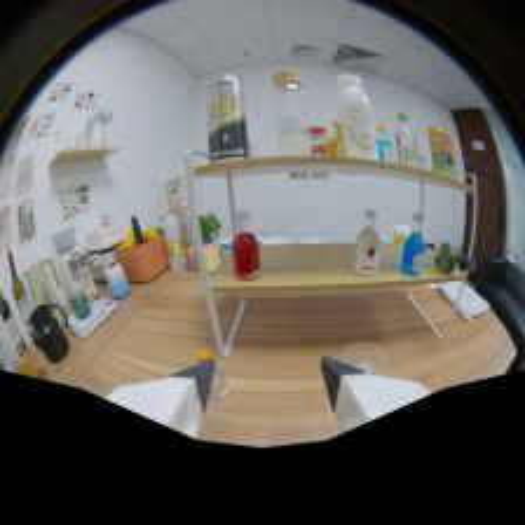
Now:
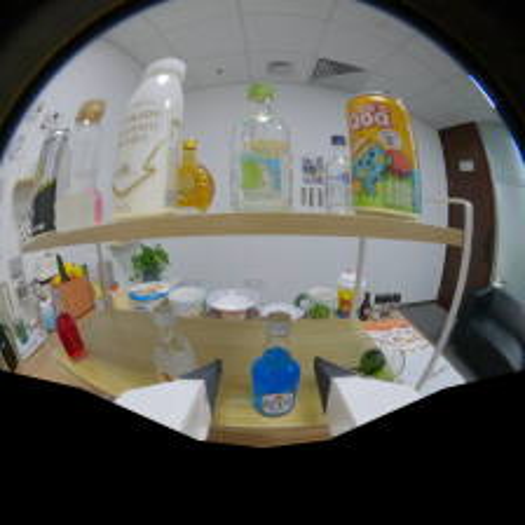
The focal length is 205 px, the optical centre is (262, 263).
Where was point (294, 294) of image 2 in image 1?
hidden
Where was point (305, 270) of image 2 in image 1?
[342, 233]
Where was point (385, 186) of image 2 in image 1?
[445, 164]
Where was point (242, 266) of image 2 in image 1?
[284, 231]
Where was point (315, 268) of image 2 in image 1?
[351, 231]
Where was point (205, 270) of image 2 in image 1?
hidden
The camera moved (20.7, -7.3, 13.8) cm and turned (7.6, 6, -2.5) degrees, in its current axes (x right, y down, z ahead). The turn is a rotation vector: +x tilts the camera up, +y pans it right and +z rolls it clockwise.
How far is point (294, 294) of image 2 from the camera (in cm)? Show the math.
Match in image 1: hidden, so can't triangulate
Depth by eye ≈ 209.5 cm
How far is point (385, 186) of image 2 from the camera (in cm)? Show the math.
Match in image 1: (445, 164)
Lens distortion: too large to triangulate
Depth by eye ≈ 10.1 cm
